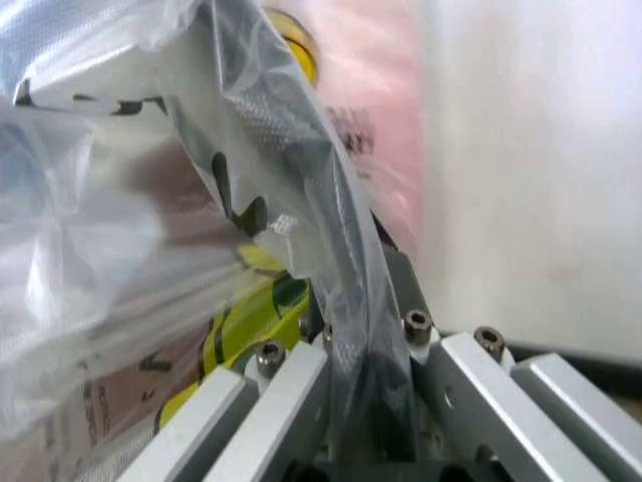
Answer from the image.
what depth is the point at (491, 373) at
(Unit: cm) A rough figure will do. 7
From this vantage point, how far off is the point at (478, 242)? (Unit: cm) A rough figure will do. 40
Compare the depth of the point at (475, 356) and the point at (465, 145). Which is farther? point at (465, 145)
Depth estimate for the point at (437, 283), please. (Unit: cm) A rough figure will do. 45
